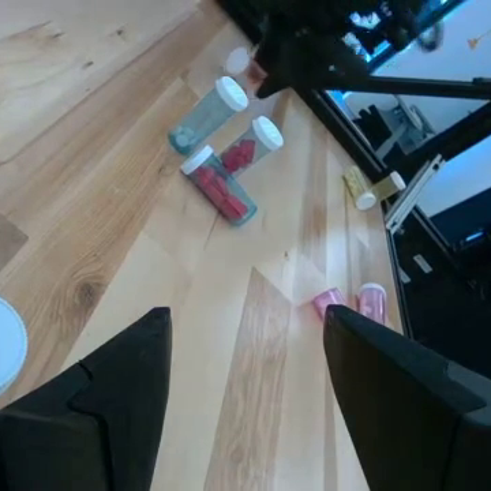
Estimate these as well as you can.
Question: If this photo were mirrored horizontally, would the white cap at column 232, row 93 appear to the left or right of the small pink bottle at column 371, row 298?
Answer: Right

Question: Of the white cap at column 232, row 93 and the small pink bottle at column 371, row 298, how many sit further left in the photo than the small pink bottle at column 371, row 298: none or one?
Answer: One

